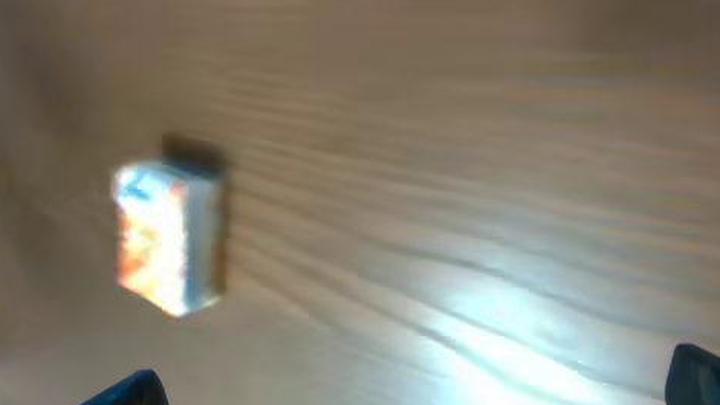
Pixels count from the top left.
If I drew a straight line from the surface at (164, 115) to the surface at (136, 385), how long would it be, in mm? about 226 millimetres
distance camera the surface at (164, 115)
Report lengths in mm. about 288 millimetres
Please verify whether the lens is less than 200 millimetres from the surface at (136, 385). yep
Guess how far the surface at (606, 210) is from the lens. Report lengths in mm. about 169 millimetres
